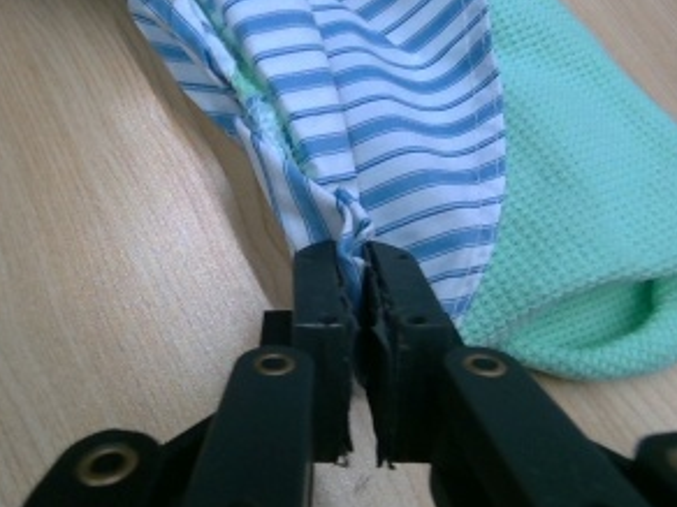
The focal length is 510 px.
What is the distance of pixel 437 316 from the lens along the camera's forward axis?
0.252ft

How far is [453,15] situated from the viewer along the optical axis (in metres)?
0.135

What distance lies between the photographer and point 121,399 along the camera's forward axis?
0.105m

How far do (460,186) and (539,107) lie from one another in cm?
6.4

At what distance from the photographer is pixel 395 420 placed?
76mm

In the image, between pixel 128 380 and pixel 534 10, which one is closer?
pixel 128 380

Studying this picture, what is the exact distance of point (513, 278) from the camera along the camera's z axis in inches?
4.39

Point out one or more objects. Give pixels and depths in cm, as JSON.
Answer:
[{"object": "green cloth", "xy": [615, 218], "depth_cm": 14.8}, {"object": "striped cloth", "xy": [386, 103], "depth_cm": 12.1}]

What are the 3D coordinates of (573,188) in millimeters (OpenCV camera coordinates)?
(67, -19, 147)

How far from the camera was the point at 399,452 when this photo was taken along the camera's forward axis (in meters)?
0.077

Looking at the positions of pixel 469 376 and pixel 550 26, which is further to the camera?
pixel 550 26

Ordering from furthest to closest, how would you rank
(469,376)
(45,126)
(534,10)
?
(534,10) → (45,126) → (469,376)

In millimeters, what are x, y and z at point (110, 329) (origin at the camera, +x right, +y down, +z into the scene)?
(-51, 17, 109)

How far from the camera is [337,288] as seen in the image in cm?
8.3

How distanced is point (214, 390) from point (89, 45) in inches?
3.95

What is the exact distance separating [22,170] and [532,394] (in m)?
0.119

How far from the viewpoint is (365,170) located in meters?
0.111

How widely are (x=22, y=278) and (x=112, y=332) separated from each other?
0.077 feet
